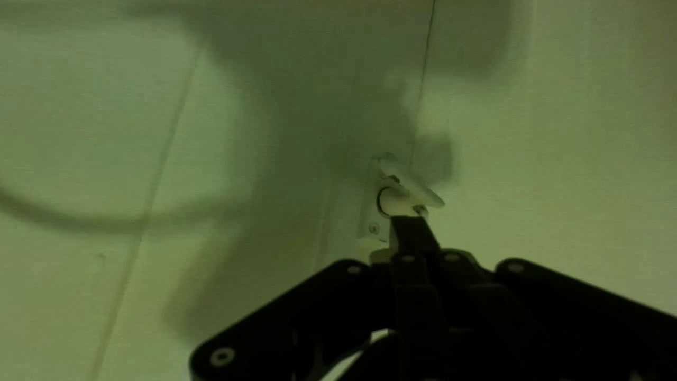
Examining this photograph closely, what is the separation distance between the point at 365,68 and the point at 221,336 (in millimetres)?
180

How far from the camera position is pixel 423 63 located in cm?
25.1

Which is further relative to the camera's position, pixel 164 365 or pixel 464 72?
pixel 464 72

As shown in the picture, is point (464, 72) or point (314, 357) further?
point (464, 72)

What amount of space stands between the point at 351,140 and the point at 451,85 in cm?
8.9

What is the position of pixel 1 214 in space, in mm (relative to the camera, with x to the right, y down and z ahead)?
(-140, 9, 161)

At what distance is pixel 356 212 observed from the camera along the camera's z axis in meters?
0.215

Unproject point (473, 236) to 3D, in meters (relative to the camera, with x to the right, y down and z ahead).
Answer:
(0.085, 0.029, 0.249)

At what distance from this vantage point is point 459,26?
27.0 cm

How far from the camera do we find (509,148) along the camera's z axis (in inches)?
10.67

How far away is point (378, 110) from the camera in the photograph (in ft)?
0.755

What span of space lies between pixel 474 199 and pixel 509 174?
3.6 cm

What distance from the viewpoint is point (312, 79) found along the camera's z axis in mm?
213

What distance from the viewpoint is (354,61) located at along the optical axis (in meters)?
0.226

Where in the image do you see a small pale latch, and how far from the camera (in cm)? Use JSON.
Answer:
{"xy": [374, 211], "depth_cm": 21.4}

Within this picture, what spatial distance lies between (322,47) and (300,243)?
4.33 inches

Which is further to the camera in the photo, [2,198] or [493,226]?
[493,226]

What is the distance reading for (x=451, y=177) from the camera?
0.249m
